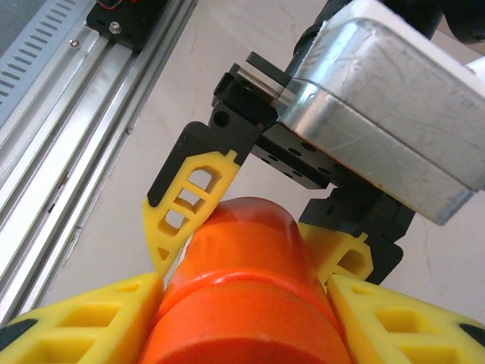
Q: What's the distance from the claw tips to the ridged rail at (69, 113)? Tell me briefly.
A: 12.2 inches away.
